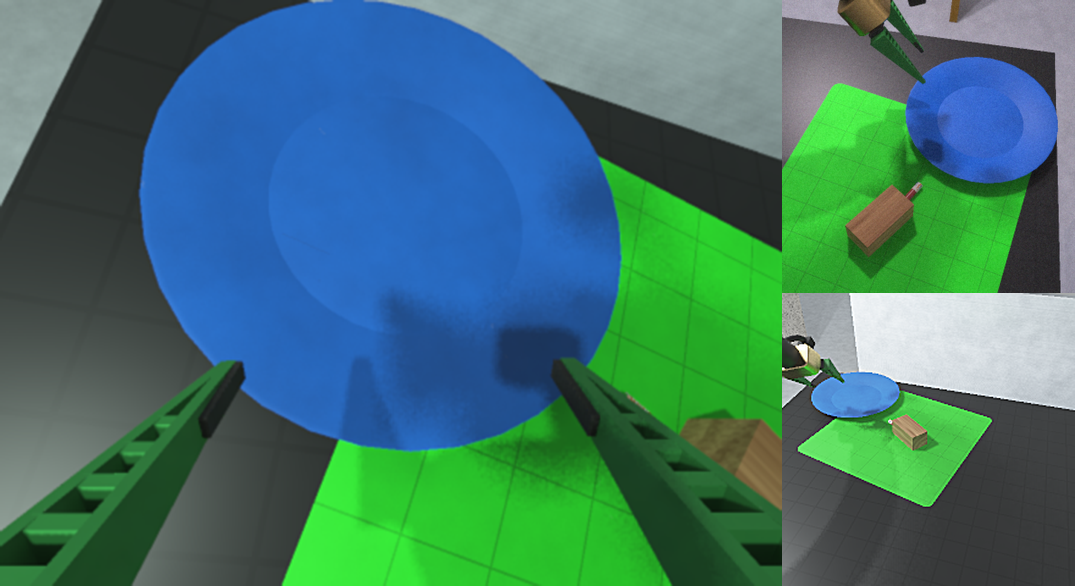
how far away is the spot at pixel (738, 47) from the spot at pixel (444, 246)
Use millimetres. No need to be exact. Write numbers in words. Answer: Six hundred one millimetres
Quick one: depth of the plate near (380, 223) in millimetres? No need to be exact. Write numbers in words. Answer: Two hundred thirty-one millimetres
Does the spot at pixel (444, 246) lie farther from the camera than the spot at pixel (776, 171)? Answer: No
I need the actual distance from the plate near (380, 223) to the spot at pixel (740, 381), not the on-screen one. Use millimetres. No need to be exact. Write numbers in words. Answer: Two hundred fifty-three millimetres
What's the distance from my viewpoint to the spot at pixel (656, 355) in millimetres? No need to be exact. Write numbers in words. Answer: Two hundred fifty-seven millimetres
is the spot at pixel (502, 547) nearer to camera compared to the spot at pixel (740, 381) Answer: Yes
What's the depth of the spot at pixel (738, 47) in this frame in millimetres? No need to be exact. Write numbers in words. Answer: Five hundred forty-four millimetres
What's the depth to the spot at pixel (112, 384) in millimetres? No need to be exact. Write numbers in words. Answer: One hundred eighty-two millimetres
